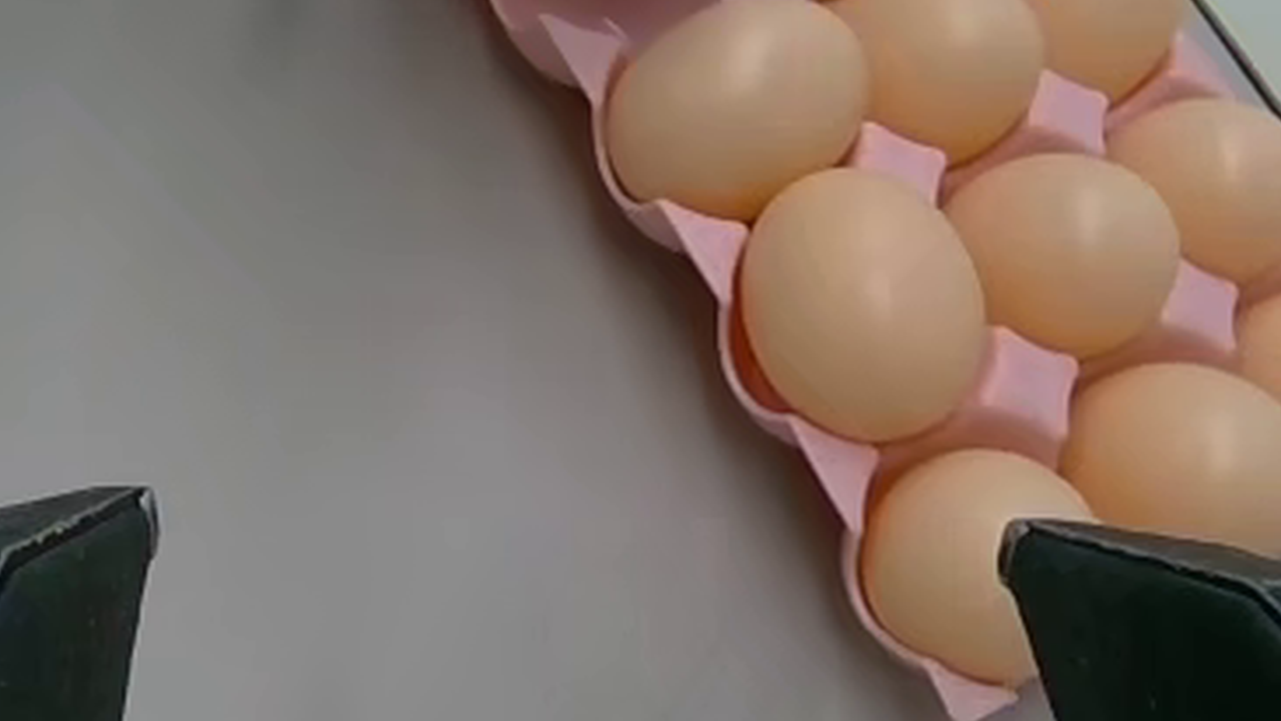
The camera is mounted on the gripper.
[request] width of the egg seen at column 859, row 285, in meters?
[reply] 0.038 meters
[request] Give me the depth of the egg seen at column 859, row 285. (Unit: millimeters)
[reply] 229 millimeters
